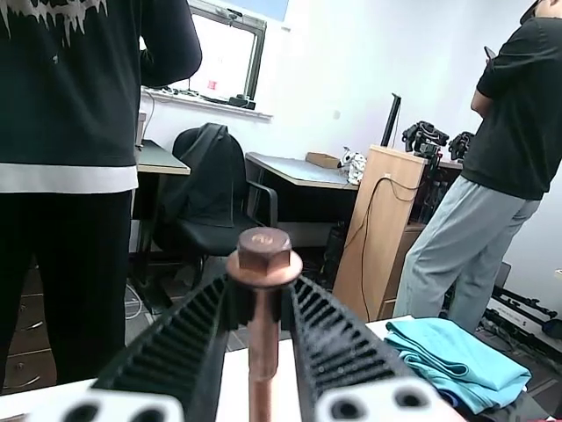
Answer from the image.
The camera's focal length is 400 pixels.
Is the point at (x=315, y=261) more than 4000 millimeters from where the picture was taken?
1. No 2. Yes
1
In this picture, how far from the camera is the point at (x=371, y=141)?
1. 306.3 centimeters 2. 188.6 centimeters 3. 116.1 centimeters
1
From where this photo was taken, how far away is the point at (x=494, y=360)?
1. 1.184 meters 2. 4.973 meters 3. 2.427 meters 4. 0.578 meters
4
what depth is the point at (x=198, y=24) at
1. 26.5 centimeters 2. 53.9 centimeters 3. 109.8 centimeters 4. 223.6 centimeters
4
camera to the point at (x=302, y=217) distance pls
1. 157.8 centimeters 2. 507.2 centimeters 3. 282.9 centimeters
3
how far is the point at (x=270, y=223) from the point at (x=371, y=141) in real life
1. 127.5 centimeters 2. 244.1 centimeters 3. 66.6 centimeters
1
